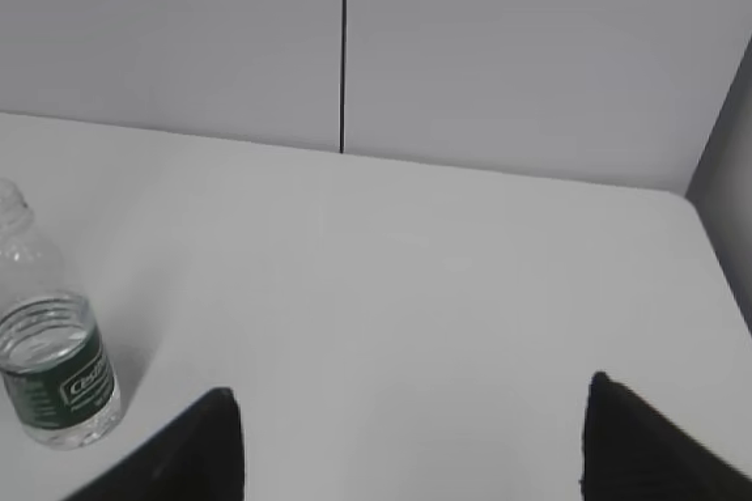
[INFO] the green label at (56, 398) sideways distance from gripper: 20.2 centimetres left
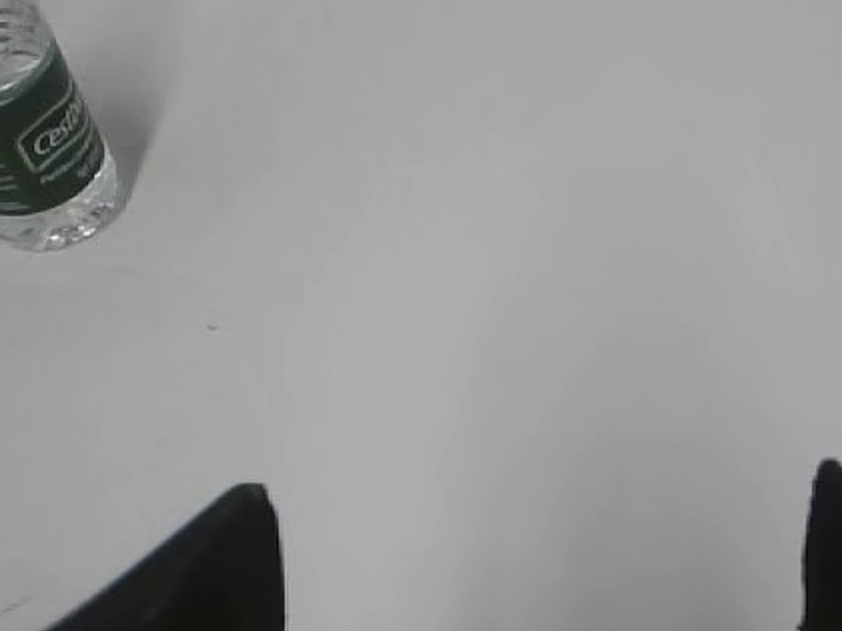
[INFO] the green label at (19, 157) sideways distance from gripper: 18.8 centimetres left
